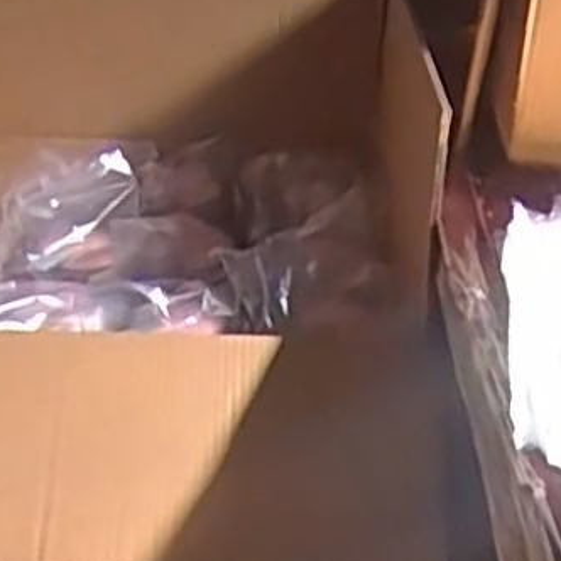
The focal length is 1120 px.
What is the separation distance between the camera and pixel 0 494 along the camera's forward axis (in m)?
0.93

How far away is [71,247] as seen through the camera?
3.894ft

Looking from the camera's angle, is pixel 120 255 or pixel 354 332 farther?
pixel 120 255

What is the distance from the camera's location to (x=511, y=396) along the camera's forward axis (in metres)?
0.73

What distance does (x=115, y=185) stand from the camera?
125.0 cm

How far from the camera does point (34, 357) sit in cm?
101.0

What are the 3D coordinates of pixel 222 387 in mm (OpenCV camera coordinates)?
(-53, 97, 1013)

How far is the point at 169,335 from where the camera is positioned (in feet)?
3.47

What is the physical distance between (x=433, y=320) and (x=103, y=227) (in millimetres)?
378

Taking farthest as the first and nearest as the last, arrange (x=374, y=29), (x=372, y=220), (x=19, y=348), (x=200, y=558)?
1. (x=374, y=29)
2. (x=372, y=220)
3. (x=19, y=348)
4. (x=200, y=558)

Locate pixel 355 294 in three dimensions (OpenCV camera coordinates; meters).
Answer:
(0.073, 0.014, 1.088)

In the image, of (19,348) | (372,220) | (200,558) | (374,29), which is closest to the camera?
(200,558)

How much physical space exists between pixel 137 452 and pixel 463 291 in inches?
12.38

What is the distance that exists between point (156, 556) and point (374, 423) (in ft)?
0.71

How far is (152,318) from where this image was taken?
107.3cm

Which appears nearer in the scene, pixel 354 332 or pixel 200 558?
pixel 200 558

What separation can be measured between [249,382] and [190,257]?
230 mm

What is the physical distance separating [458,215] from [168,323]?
292 millimetres

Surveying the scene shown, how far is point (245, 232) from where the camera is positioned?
1.33 meters

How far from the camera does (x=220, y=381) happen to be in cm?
101.8

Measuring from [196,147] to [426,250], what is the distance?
428mm

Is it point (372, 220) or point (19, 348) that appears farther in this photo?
point (372, 220)

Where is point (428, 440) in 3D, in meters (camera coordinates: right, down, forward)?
(0.122, 0.132, 0.921)
